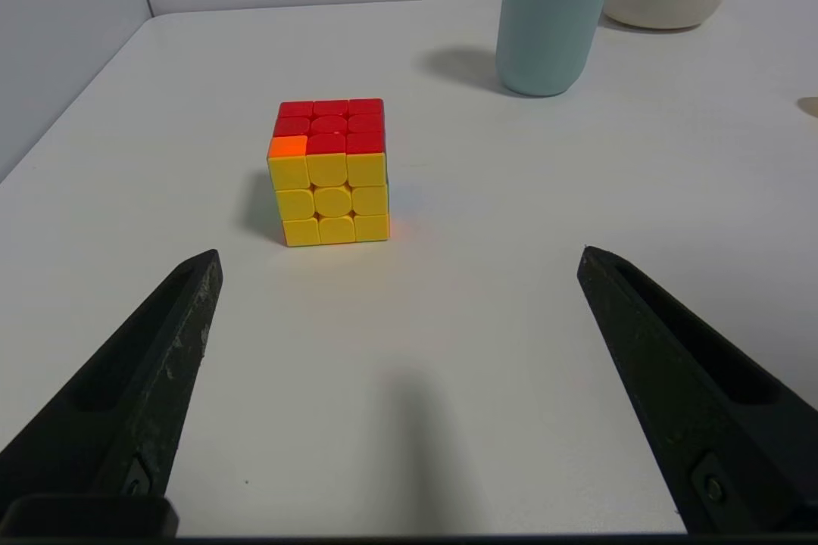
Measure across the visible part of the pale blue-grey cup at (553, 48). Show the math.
True size ~ 6.5 cm
Opposite edges: (497, 48), (589, 48)
Apparent size = 589 - 497 = 92 px
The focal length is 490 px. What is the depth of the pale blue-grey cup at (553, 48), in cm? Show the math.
Depth = focal length * true size / apparent size = 490 * 6.5 / 92 = 34.6 cm
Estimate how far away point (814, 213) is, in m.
0.260
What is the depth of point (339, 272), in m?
0.250
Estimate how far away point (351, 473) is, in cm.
17.7
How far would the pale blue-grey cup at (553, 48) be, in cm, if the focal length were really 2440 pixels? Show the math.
Depth = focal length * true size / apparent size = 2440 * 6.5 / 92 = 172.4 cm
